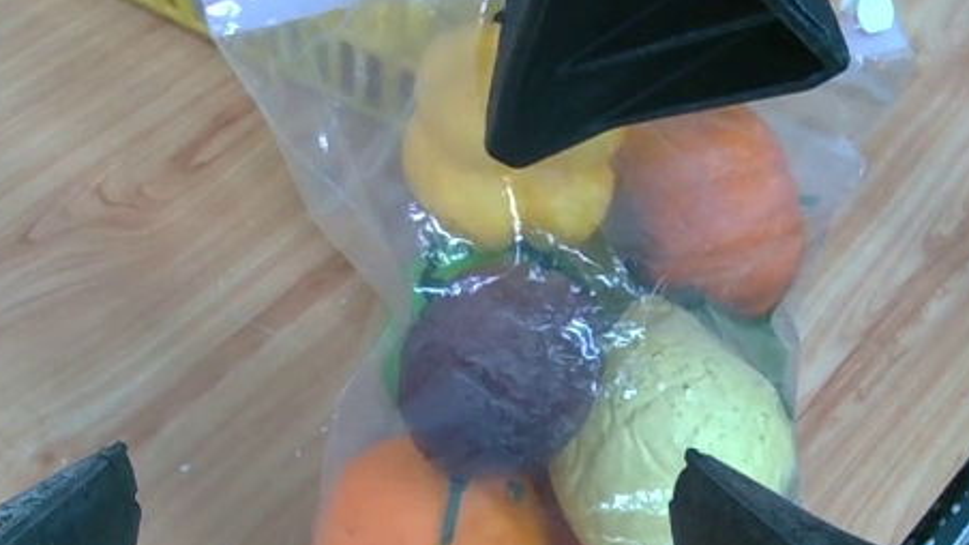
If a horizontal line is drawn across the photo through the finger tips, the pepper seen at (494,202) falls above it.
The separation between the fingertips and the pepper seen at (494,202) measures 14 cm.
